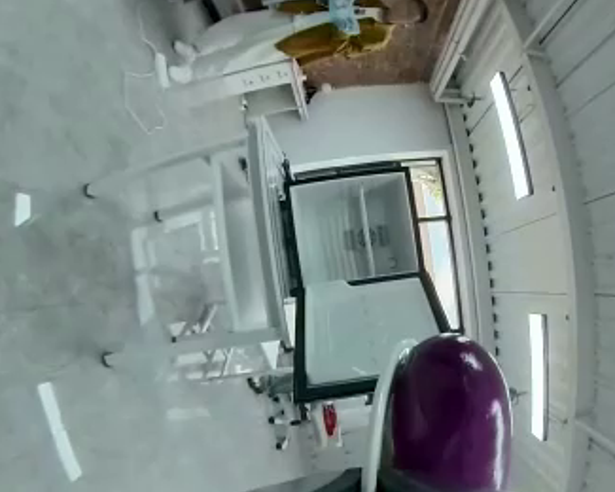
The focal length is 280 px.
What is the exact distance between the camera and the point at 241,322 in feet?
3.396

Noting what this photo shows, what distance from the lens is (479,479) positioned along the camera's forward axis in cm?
7.2

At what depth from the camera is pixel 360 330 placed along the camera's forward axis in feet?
2.569

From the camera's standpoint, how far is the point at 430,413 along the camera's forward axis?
0.088 metres

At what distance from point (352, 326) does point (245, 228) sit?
2.331ft

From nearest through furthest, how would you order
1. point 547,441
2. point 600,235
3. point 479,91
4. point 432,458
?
1. point 432,458
2. point 600,235
3. point 547,441
4. point 479,91

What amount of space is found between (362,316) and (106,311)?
1042mm

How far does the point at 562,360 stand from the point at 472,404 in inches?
117.20

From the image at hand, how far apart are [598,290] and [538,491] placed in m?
2.552

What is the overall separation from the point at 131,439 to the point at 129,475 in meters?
0.150

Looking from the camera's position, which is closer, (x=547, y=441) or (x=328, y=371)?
(x=328, y=371)

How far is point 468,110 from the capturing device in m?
3.626

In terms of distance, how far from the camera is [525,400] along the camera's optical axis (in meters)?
2.326

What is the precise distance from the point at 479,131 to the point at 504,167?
787 millimetres

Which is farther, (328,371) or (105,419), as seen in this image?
(105,419)

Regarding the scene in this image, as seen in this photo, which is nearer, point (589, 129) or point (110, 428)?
point (110, 428)

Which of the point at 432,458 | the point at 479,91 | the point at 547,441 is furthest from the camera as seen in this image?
the point at 479,91

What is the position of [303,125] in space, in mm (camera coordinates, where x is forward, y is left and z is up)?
(4072, 82, 1666)

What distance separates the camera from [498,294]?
313.8 centimetres

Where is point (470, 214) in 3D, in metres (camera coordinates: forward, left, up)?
(3.554, -2.145, 0.516)

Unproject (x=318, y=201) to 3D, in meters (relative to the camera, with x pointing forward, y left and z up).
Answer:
(1.246, -0.046, 0.188)

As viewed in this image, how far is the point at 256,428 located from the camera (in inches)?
81.92

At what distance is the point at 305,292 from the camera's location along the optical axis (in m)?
0.901
